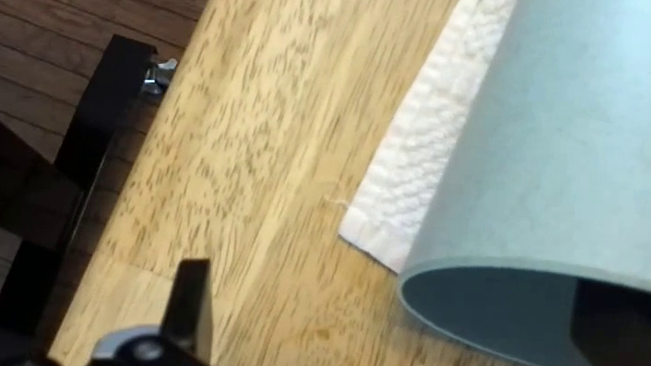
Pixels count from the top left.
If you measured from the camera, would the blue cup at (633, 123) or the spot at (288, 363) be closer? -> The blue cup at (633, 123).
If you measured from the camera, would the spot at (242, 195) or the spot at (544, 241) be closer? -> The spot at (544, 241).
If you measured from the camera, would the spot at (585, 145) or the spot at (67, 206) be closer? -> The spot at (585, 145).
If you measured from the camera, would the spot at (17, 45) or the spot at (261, 330) be closer? -> The spot at (261, 330).
How far is the spot at (288, 363) to the blue cup at (633, 123)? No need to be exact. -> 120 millimeters.
dist the spot at (17, 45) to the spot at (67, 206)? No need to be exact. -> 446 millimeters.
